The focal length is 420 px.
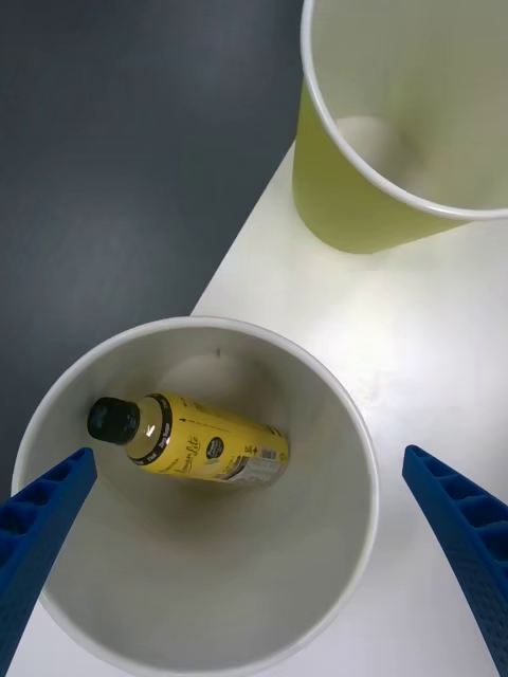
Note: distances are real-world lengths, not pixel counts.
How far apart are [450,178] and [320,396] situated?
28.9cm

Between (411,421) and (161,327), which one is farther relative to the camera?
(411,421)

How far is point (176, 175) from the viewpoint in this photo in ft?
1.538

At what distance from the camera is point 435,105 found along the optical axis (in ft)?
1.310

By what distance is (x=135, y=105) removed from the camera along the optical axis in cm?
47.0

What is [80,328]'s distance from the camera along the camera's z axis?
0.467 m

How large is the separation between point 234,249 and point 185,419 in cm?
22.3

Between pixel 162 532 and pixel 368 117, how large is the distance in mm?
476

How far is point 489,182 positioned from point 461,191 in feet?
0.174

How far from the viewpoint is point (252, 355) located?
42.7 centimetres

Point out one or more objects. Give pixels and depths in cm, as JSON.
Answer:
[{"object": "plastic bottle", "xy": [197, 444], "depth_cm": 31.7}, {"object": "gray bin", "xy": [349, 549], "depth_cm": 25.0}]

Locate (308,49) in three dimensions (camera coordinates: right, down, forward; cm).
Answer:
(3.0, -15.7, 22.1)

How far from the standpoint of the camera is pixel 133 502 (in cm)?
36.1

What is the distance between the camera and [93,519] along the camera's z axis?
0.971ft

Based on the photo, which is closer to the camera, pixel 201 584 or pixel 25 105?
pixel 201 584

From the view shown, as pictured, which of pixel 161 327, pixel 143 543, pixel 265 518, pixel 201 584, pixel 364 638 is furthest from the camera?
pixel 364 638

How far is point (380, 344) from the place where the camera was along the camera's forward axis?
470 millimetres

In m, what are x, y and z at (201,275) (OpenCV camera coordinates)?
(-0.057, -0.073, 0.466)
